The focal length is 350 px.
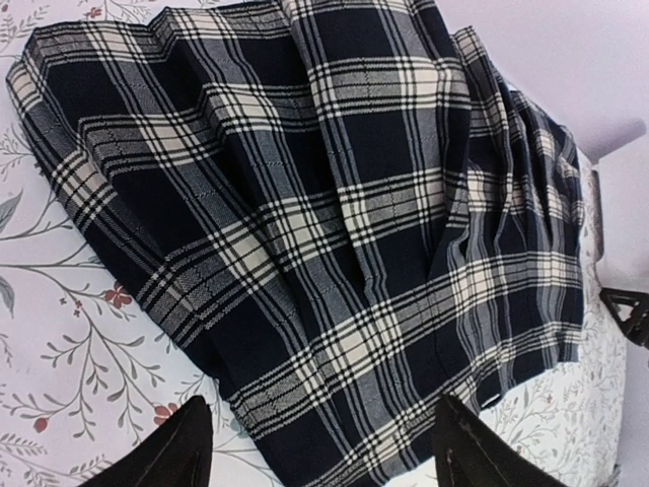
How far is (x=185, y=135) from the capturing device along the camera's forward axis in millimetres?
191

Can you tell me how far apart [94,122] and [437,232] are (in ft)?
0.791

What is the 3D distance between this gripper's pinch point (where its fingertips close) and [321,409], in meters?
0.113

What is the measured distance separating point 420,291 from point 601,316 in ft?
1.635

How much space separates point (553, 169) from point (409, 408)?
0.338m

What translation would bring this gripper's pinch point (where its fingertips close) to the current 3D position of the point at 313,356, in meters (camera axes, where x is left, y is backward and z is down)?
(0.005, -0.104, 0.018)

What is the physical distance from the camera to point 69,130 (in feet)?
0.501

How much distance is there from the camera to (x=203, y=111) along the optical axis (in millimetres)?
194

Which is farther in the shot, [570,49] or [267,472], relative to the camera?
[570,49]

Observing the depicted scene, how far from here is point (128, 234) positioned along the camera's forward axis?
0.528 feet

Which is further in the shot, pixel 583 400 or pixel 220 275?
pixel 583 400

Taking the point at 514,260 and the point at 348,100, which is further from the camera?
the point at 514,260

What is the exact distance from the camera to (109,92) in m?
0.169

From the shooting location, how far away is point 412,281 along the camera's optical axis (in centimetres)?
24.2

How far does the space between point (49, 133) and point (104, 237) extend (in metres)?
0.073

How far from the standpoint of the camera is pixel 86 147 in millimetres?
156

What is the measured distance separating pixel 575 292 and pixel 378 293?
301 mm

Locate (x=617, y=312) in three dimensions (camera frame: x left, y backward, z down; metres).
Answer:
(-0.508, -0.434, 0.127)

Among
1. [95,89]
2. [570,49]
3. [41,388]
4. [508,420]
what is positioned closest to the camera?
[41,388]

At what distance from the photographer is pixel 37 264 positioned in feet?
0.492

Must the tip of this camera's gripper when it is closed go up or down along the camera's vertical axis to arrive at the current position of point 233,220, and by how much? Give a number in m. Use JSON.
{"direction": "up", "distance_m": 0.062}

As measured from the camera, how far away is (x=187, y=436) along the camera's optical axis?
0.074 m

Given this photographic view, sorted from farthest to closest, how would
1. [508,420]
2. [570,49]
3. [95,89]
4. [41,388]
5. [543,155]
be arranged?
1. [570,49]
2. [543,155]
3. [508,420]
4. [95,89]
5. [41,388]

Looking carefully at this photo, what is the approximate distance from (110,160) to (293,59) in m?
0.144

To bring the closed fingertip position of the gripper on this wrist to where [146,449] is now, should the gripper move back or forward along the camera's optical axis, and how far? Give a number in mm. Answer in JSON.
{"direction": "back", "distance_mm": 33}

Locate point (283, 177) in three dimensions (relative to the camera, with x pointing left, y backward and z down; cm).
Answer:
(2.3, -20.4, -3.7)

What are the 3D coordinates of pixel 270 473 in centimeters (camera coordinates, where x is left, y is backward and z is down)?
(3.3, -18.5, 15.0)
